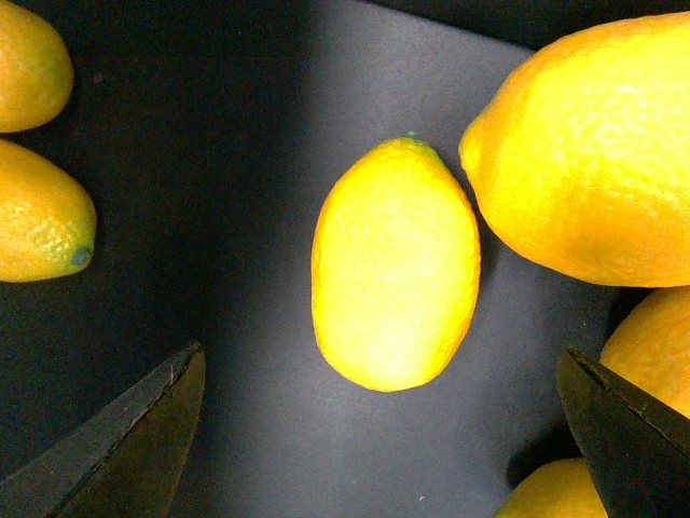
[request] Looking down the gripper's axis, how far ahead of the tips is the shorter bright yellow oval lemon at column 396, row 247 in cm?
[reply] Approx. 3.0 centimetres.
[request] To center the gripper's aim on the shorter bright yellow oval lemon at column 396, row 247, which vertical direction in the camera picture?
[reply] It has to go up to point at the shorter bright yellow oval lemon at column 396, row 247.
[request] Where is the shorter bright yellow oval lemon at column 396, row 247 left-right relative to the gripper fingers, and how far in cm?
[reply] 0.6 centimetres to the right to line up with the shorter bright yellow oval lemon at column 396, row 247.
